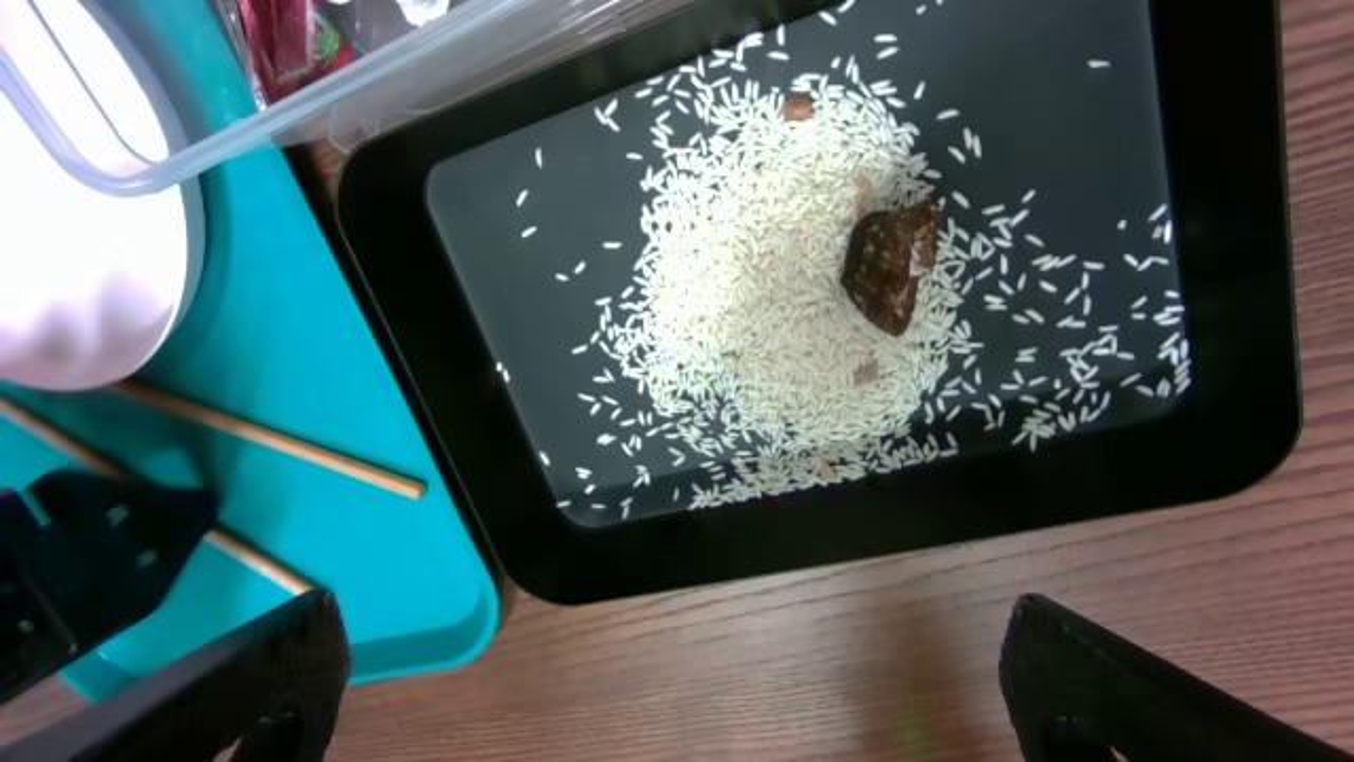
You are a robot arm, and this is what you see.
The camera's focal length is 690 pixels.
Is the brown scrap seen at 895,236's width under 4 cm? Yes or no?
yes
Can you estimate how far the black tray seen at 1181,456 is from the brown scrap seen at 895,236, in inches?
5.1
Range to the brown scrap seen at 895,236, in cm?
21.7
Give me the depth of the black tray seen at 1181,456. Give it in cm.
23.5
